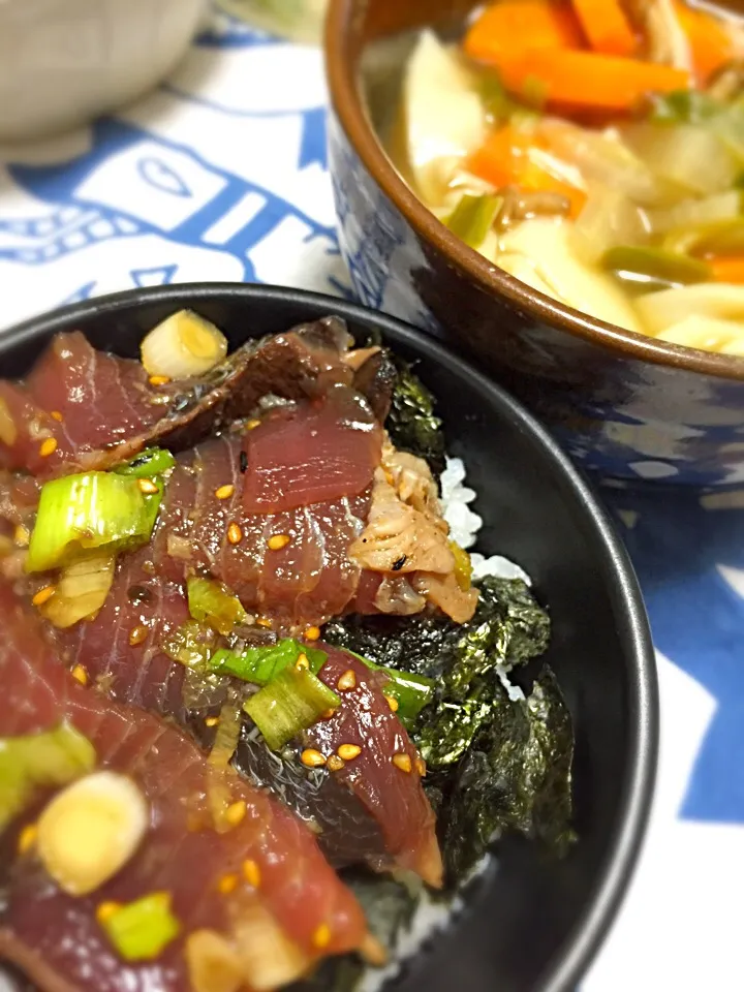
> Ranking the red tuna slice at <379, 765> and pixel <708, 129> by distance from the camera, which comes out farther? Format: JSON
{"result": "pixel <708, 129>"}
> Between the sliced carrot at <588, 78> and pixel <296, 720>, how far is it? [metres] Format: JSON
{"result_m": 0.162}
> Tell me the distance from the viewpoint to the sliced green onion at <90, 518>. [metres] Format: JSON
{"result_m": 0.204}
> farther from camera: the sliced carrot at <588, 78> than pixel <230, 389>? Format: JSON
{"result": true}
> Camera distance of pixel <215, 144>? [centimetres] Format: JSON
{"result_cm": 31.5}
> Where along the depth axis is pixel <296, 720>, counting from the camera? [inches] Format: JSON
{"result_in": 7.8}
